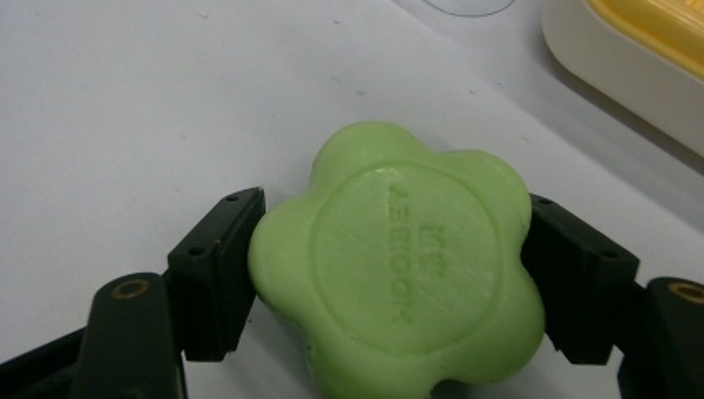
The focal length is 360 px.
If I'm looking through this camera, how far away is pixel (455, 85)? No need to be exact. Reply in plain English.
About 5 inches from the camera.
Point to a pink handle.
I can't answer that: there isn't a pink handle in the photo.
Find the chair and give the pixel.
I don't see any chair in this image.
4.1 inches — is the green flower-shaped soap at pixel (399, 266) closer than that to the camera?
Yes
